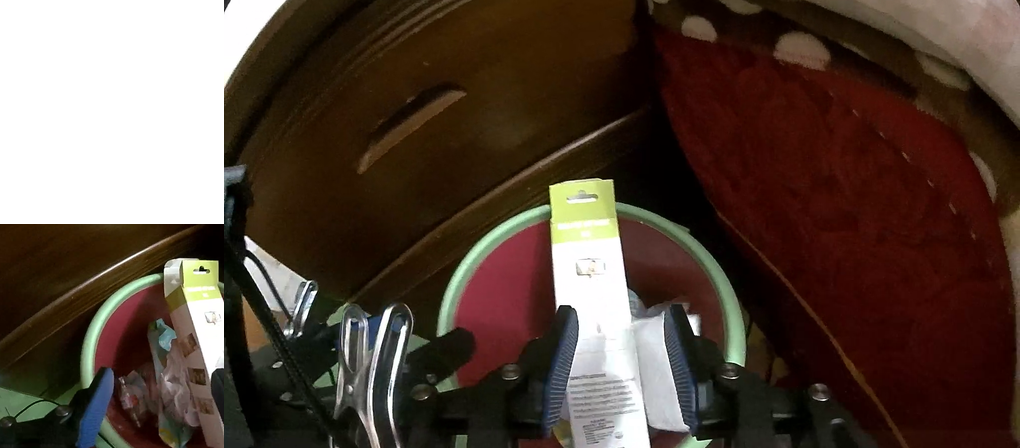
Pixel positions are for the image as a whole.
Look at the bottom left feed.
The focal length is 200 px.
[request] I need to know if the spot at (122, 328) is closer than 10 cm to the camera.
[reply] no
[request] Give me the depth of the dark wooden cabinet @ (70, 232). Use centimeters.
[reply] 13.9 cm
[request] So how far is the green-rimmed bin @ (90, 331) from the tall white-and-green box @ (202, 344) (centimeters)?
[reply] 12.2 cm
